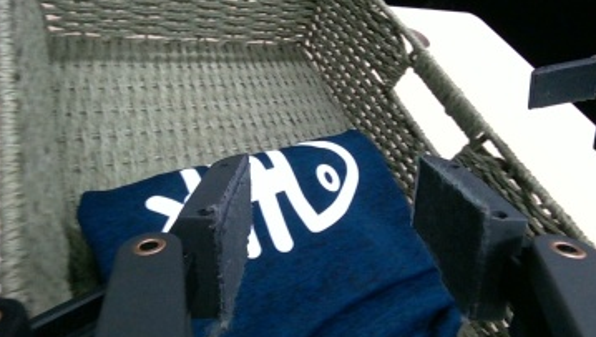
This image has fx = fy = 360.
Input: what depth is the folded navy cloth seen at x=299, y=234 at
Use cm. Roughly is fine.
Output: 22 cm
Input: I'm checking: pixel x=233, y=135 further than 40 cm from the camera? Reply YES or NO.
Output: NO
Input: Let me check the distance from the folded navy cloth seen at x=299, y=234 to pixel x=405, y=37. Use cm. Roughly is fine.
Output: 18 cm
Input: Which is the more distant of pixel x=364, y=256 and pixel x=405, y=37?
Output: Pixel x=405, y=37
Input: Say whether pixel x=552, y=208 is located less than 11 cm from the camera that shot this. Reply YES or NO.
Output: NO
